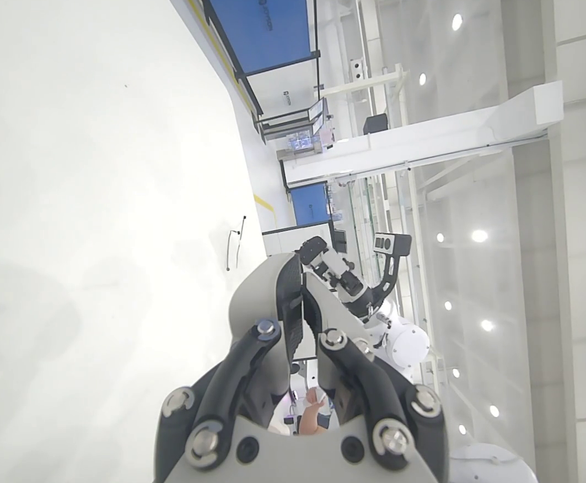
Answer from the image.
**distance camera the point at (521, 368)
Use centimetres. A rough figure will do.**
284 cm

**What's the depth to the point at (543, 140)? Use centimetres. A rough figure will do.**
250 cm

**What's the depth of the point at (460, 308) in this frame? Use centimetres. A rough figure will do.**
384 cm

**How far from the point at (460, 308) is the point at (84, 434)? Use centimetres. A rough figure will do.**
474 cm

